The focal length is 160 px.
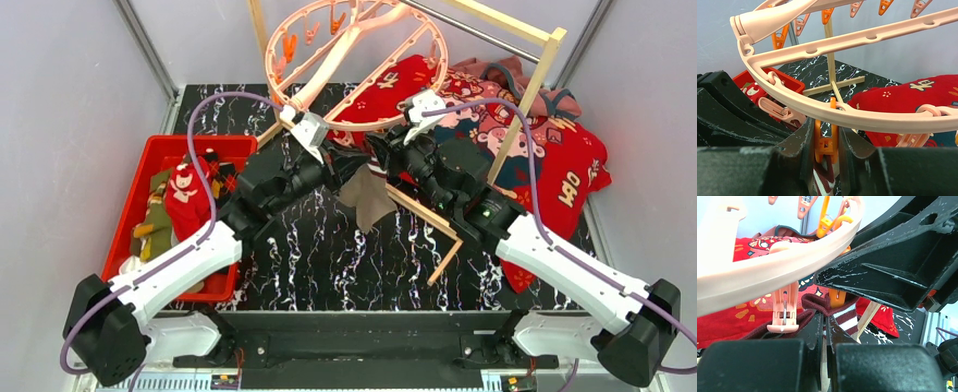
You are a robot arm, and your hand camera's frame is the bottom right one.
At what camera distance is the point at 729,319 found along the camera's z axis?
35.9cm

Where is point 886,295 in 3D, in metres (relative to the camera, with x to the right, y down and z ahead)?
(0.048, 0.000, 0.129)

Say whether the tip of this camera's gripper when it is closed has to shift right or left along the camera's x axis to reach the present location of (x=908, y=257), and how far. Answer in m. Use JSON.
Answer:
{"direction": "right", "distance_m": 0.058}

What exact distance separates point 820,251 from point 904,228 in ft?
0.18

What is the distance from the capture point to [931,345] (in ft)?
1.82

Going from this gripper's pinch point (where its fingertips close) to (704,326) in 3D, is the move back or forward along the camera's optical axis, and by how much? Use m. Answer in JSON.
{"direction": "forward", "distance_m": 0.186}

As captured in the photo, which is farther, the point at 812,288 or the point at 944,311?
the point at 944,311

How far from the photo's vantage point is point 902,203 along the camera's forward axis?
120 mm

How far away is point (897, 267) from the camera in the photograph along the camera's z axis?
0.12 meters

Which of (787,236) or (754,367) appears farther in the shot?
(787,236)

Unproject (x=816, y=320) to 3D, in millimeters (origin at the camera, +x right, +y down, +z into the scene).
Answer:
(-9, 18, 115)

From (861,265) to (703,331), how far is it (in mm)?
381

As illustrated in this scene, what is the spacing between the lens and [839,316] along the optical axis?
5.69 inches

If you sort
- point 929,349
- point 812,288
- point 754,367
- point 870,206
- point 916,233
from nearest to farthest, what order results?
point 754,367
point 916,233
point 812,288
point 929,349
point 870,206

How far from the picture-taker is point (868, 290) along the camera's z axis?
0.13 meters

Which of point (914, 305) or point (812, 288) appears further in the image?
point (812, 288)

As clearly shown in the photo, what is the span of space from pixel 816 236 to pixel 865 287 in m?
0.49

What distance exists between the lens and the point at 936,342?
571mm

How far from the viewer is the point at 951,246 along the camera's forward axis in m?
0.10

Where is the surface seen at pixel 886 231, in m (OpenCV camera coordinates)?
(0.045, -0.051, 0.124)

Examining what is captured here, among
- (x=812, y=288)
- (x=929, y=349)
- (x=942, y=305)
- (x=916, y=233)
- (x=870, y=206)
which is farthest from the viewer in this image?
(x=870, y=206)

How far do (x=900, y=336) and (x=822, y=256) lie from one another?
1.820 ft

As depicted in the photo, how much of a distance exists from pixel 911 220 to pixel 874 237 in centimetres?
3.2

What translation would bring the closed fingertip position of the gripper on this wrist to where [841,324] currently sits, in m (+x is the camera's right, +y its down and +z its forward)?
(0.015, 0.008, 0.005)

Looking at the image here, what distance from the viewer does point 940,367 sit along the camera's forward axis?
432 mm

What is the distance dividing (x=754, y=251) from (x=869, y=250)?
0.41 m

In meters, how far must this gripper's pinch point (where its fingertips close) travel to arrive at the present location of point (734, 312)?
0.30
